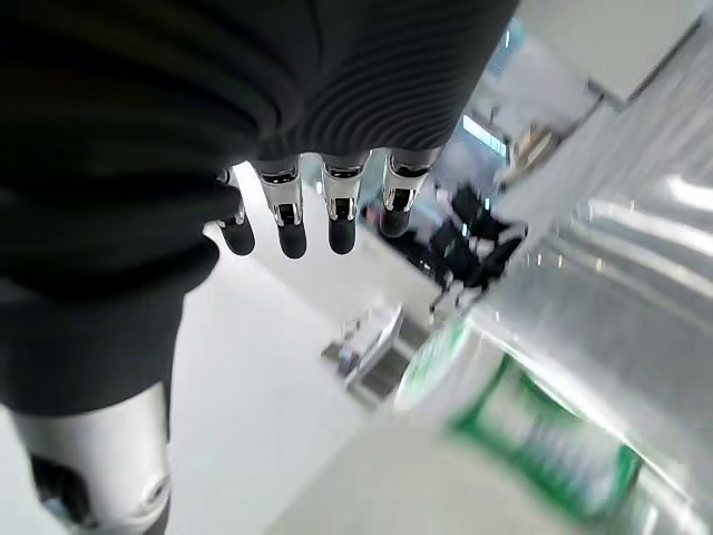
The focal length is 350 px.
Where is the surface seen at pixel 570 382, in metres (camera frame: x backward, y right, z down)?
(-0.174, 0.114, 0.048)

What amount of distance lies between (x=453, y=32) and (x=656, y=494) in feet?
0.54

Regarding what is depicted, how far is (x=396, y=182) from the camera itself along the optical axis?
0.443ft

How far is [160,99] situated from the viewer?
0.04 meters

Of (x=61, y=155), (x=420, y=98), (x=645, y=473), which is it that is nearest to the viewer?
(x=61, y=155)

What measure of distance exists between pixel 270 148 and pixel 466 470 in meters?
0.17

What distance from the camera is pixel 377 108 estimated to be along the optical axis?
0.07m

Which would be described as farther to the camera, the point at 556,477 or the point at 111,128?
the point at 556,477

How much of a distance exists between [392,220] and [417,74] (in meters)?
0.10

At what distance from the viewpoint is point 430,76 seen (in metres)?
0.06

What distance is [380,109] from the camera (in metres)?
0.07

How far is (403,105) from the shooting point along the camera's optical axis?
69 millimetres

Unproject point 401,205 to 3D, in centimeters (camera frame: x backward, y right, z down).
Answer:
(-15.1, 2.7, -3.4)

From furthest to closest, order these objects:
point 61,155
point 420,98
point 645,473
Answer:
1. point 645,473
2. point 420,98
3. point 61,155

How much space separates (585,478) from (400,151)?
0.14 metres

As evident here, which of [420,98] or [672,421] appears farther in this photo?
[672,421]

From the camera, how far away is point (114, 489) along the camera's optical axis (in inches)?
2.19

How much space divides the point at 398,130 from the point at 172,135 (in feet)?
0.16

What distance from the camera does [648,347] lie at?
18.3 cm

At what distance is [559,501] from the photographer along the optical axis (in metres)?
0.14

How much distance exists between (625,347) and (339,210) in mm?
168

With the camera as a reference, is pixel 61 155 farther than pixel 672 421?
No

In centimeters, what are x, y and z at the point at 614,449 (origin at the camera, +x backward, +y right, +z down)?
(-14.2, 11.1, 6.6)
